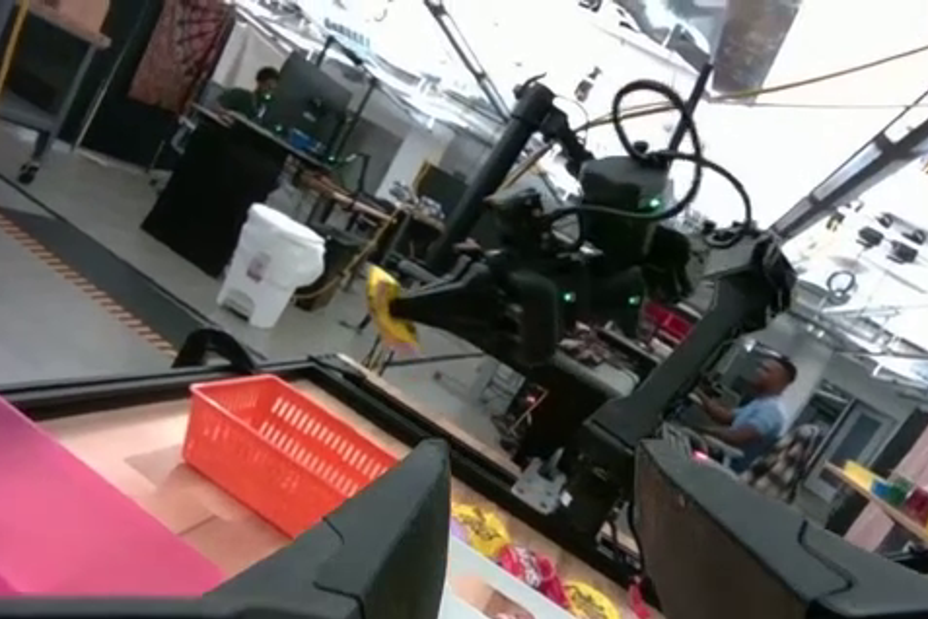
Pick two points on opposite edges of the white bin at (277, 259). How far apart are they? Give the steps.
Physical size ≈ 45.3 cm
Opposite edges: (234, 256), (307, 283)
Size in the image = √((307 - 234)² + (283 - 256)²) = 78 px
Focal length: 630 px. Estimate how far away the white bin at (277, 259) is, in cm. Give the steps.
Depth = focal length · physical size / size in the image = 630 · 45.3 / 78 = 365.9 cm
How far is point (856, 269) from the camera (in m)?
4.26
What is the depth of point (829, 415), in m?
4.39
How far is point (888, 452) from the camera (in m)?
4.27
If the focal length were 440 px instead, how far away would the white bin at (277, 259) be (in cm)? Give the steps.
Depth = focal length · physical size / size in the image = 440 · 45.3 / 78 = 255.5 cm
